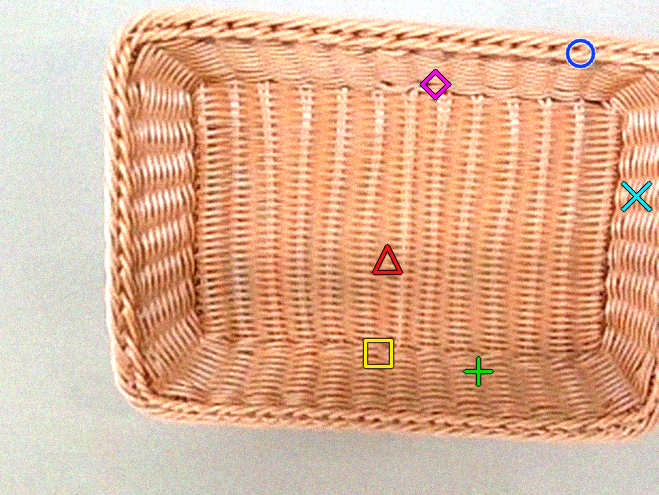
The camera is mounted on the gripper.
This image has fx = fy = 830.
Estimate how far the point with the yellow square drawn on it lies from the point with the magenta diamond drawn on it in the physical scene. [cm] 18.2
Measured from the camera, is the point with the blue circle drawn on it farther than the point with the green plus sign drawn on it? no
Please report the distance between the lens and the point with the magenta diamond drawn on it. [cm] 51.2
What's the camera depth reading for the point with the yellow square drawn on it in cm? 55.7
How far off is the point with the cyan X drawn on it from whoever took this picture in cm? 49.9
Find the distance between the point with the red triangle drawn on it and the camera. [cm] 54.7
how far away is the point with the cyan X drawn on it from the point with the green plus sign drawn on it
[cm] 15.3
